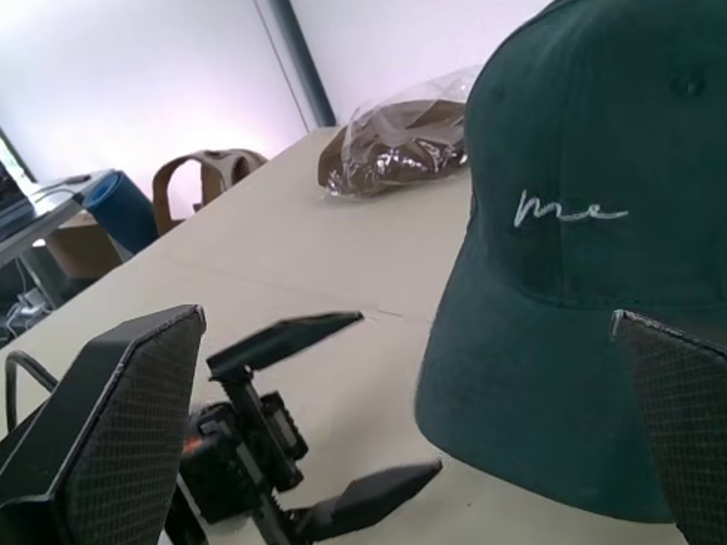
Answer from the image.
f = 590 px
How far away does the cap at (614,229) sit from the point where this was shot, in mm? Answer "none" if you can't see it.
=> approx. 204 millimetres
Roughly how far is the spot at pixel (440,146) from the spot at pixel (417,128) in the actual scene, in mm?
=> approx. 46 millimetres
the depth at the spot at pixel (107,465), in mm?
=> approx. 64 millimetres
